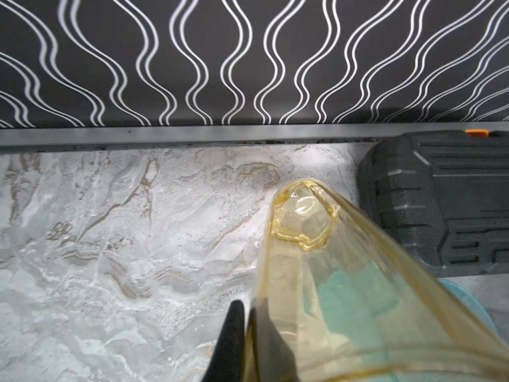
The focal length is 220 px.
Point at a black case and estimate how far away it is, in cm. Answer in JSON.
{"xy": [472, 200], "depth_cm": 21.9}
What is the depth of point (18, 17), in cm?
16.7
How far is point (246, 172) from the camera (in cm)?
27.1
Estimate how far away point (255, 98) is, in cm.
27.0
